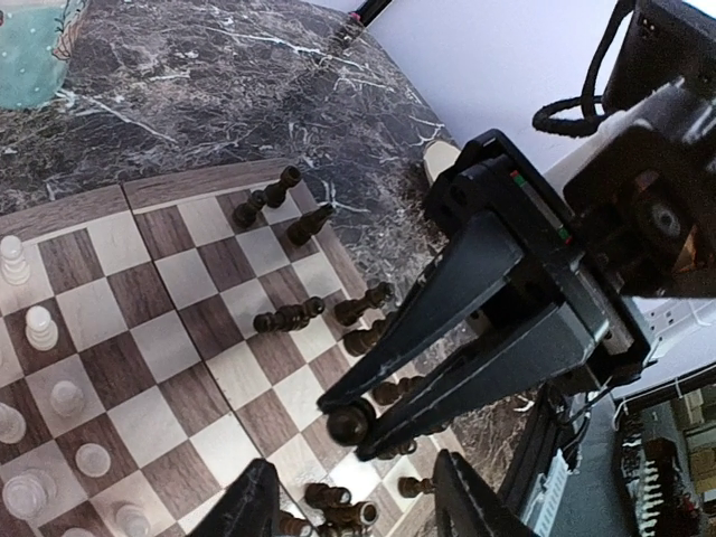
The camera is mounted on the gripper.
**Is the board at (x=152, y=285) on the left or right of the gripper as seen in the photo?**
Left, no doubt.

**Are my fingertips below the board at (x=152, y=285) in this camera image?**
Yes.

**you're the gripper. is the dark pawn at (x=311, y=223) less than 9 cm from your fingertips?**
no

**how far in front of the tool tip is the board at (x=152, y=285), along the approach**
Something like 104 mm.

